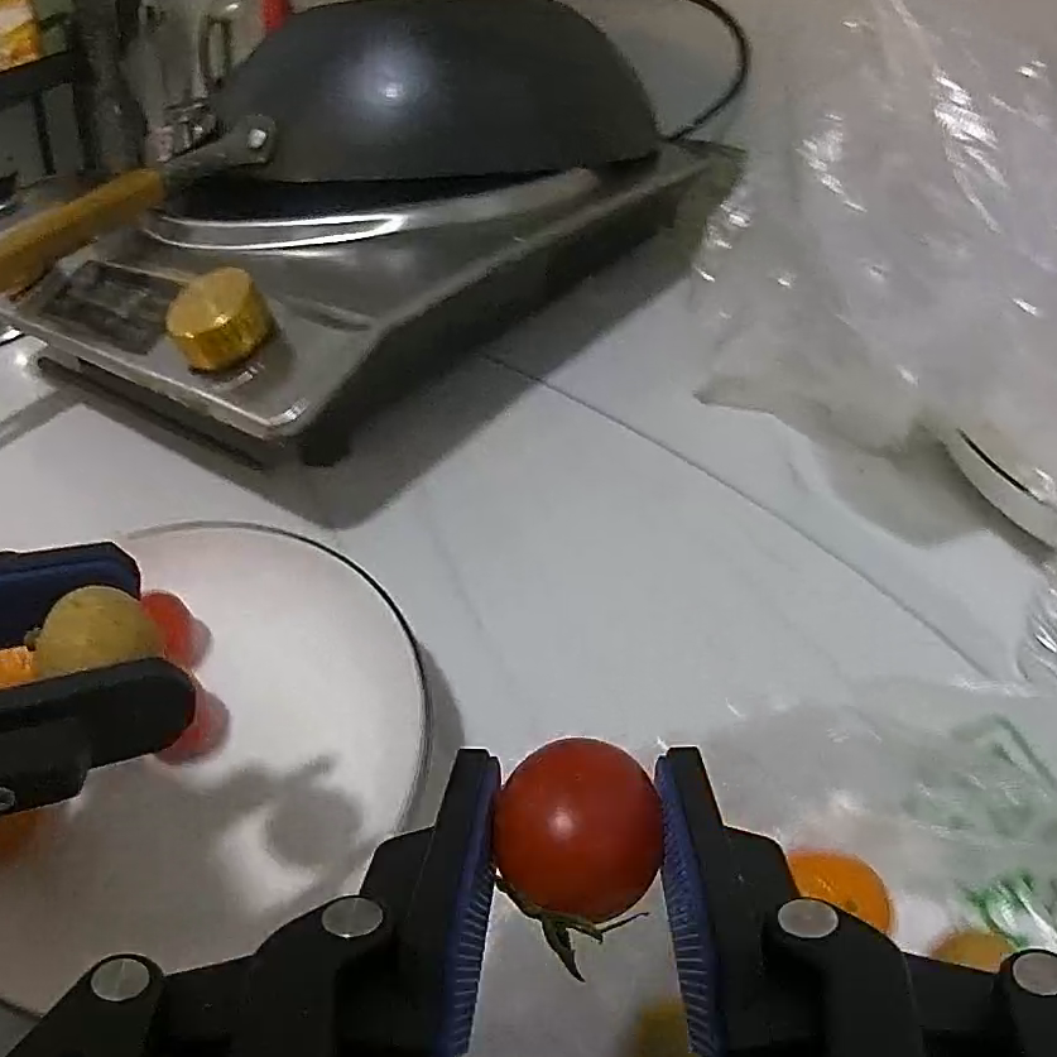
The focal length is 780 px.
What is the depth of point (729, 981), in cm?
7.2
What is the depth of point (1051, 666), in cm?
24.3
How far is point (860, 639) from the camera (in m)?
0.27
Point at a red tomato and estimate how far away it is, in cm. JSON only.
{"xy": [577, 827], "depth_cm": 10.2}
